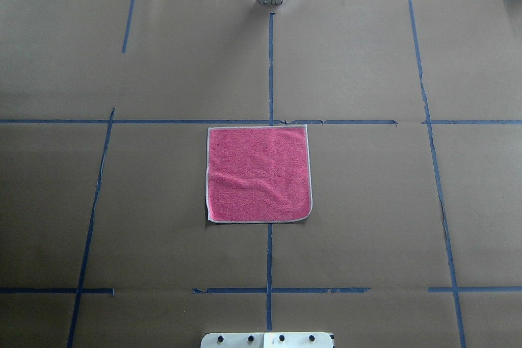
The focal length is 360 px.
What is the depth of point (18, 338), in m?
0.713
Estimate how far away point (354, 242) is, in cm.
79.1
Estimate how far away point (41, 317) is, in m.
0.732
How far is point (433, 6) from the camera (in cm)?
103.1
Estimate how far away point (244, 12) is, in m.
1.022
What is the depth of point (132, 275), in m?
0.764
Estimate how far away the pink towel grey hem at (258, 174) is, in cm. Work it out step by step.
Physical size: about 24.7 cm
Endpoints: (206, 175), (310, 173)
Apparent size = sqrt((310 - 206)^2 + (175 - 173)^2) = 104 px
Depth = focal length * physical size / apparent size = 360 * 24.7 / 104 = 85.5 cm
